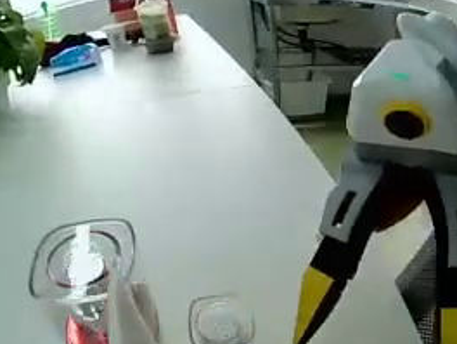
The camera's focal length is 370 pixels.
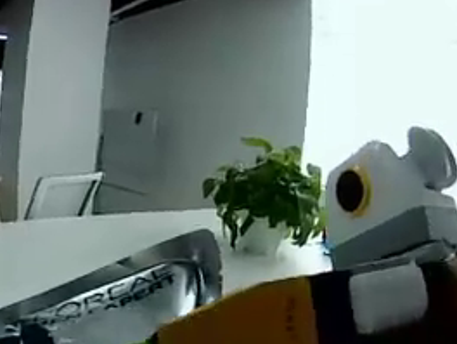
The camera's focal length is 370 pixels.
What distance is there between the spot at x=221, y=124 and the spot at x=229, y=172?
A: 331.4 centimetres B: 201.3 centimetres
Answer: B
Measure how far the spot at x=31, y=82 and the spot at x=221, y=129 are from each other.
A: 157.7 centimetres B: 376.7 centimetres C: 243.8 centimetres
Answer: A
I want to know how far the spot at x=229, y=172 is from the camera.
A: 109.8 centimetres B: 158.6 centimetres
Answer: A
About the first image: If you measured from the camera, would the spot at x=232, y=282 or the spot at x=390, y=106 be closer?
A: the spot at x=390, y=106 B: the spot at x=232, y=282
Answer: A
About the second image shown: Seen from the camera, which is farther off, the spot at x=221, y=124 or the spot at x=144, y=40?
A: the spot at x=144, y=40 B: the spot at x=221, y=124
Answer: A
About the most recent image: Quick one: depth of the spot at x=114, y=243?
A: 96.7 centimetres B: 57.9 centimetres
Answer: A
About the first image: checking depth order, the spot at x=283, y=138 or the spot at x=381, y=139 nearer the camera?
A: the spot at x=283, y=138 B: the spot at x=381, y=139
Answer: B
